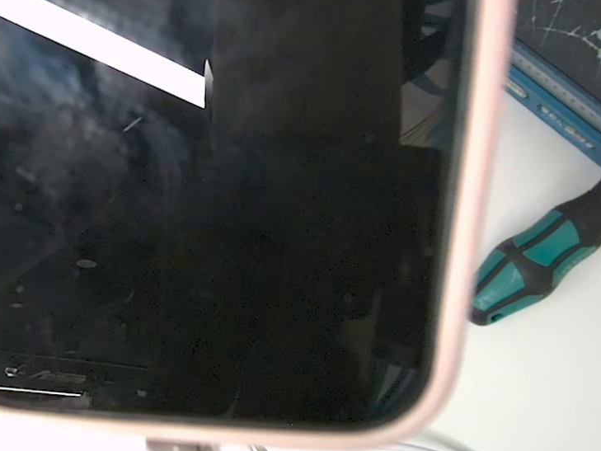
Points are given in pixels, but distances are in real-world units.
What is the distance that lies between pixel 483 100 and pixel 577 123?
0.917ft

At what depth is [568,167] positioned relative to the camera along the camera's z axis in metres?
0.334

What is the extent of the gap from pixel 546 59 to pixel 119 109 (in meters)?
0.280

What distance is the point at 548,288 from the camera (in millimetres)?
301

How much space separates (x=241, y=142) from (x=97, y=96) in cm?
1.8

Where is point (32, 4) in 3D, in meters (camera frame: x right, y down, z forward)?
(-0.029, -0.023, 0.056)

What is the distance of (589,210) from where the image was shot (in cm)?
29.6

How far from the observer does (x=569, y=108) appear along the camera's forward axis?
0.316 meters

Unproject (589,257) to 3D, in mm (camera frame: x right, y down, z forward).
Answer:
(141, 14, 325)

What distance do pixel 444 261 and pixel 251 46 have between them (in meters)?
0.033

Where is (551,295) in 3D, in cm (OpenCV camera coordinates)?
(12.3, 3.2, 32.5)

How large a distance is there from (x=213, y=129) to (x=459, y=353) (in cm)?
4.0

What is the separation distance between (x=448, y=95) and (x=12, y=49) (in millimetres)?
49

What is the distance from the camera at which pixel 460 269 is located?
2.84 inches

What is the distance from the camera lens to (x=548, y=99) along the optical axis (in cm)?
32.0

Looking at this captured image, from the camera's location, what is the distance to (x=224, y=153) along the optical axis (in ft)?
0.214

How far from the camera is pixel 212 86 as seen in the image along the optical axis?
0.204 feet

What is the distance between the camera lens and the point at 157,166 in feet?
0.213
